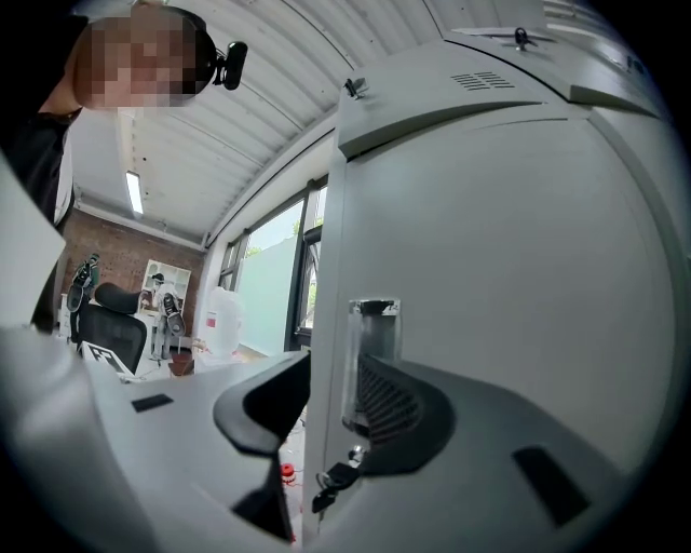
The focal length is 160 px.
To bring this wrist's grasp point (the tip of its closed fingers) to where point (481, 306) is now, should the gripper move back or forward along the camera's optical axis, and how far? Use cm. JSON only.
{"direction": "back", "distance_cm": 3.0}

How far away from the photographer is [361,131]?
0.158 metres

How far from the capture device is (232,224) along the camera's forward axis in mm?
2523

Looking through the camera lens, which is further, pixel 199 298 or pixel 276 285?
pixel 199 298

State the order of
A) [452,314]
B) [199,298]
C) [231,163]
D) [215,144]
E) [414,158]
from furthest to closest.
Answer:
[199,298], [231,163], [215,144], [414,158], [452,314]

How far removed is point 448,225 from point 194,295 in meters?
4.766

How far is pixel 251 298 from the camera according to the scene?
6.584 ft

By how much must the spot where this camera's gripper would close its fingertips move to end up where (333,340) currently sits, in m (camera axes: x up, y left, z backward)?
(-0.003, -0.001, -0.027)

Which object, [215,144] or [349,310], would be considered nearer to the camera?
[349,310]

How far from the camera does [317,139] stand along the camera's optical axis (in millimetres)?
1274

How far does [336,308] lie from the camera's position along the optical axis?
14.1 centimetres

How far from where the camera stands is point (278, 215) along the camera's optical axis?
84.34 inches

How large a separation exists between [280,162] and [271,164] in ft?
0.454

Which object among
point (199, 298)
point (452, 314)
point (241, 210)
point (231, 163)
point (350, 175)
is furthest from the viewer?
point (199, 298)

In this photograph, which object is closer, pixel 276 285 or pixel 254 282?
pixel 276 285

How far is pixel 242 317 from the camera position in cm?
109.4

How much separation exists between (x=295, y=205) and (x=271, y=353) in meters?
1.719

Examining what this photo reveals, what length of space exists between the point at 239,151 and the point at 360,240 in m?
2.309

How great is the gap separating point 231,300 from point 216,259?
2.790 m

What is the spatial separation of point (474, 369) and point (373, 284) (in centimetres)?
8.8

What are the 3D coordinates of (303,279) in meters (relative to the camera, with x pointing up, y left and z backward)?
(-0.038, 0.306, -1.362)

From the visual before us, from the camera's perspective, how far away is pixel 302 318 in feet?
4.170

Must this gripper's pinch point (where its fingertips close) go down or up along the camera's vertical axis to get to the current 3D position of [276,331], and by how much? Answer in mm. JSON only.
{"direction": "down", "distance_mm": 503}

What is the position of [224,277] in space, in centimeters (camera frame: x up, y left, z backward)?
(-4.8, 241.2, -298.9)

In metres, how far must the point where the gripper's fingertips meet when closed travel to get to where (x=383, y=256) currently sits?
0.081

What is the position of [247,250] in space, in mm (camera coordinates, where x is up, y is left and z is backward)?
(424, 1584, -2577)

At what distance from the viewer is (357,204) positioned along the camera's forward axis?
15.7 cm
